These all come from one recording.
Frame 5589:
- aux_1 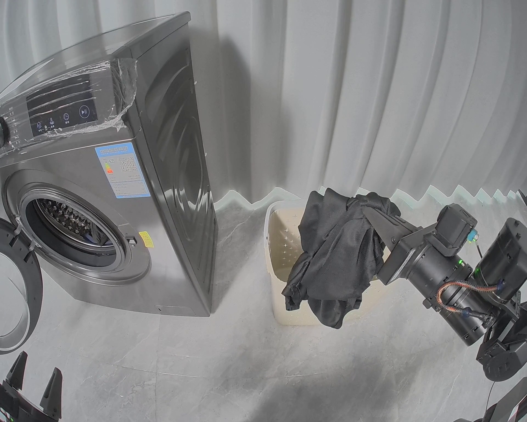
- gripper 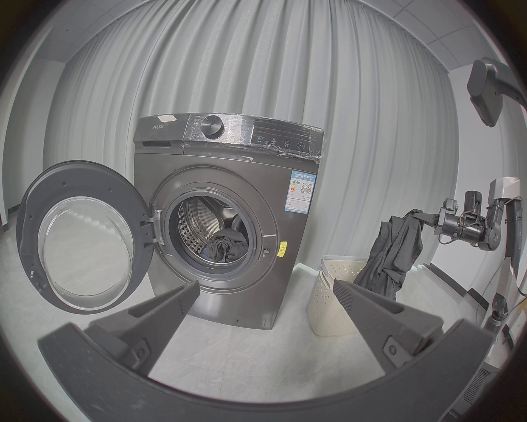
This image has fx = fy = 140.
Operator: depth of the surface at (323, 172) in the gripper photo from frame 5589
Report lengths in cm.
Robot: 93.8 cm or so.
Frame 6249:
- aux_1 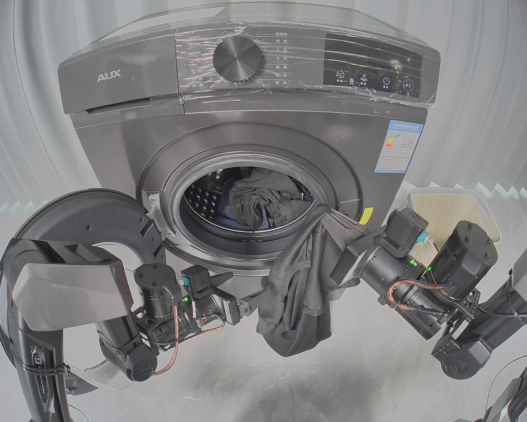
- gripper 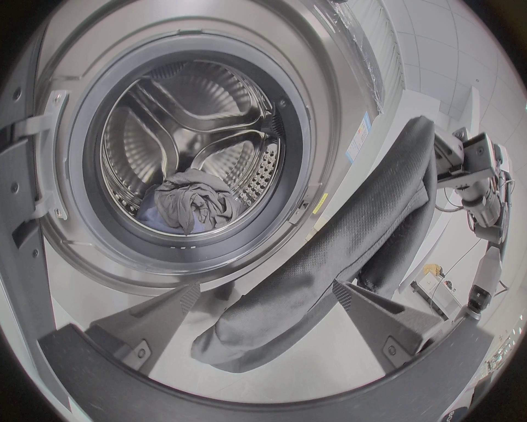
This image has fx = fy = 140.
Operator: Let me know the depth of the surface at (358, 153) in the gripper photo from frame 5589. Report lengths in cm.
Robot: Close to 84.6 cm.
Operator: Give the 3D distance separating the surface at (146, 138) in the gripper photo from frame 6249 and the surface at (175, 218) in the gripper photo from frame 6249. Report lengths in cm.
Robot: Around 24.4 cm.
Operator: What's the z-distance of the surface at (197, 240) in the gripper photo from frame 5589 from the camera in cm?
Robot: The surface at (197, 240) in the gripper photo from frame 5589 sits about 61.8 cm away.
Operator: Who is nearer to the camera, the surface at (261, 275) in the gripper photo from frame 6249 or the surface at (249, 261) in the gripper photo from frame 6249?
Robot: It's the surface at (249, 261) in the gripper photo from frame 6249.
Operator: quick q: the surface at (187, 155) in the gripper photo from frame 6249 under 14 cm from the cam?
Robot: no
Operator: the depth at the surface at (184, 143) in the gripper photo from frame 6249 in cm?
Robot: About 33.6 cm.
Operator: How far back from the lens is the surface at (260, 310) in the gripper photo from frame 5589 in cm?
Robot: 51.3 cm from the camera.
